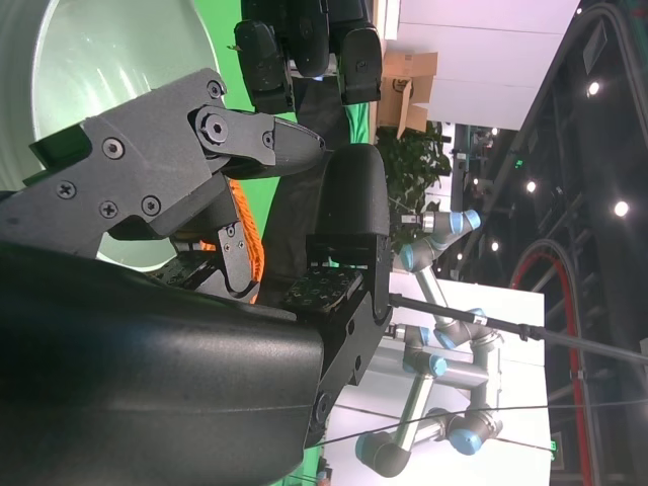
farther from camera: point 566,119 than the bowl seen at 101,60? yes
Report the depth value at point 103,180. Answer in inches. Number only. 3.5
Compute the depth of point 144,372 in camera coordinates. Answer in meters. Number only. 0.068
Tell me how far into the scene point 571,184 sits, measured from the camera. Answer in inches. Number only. 159.2
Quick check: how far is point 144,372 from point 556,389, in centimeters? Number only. 436.4
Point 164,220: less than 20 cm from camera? yes
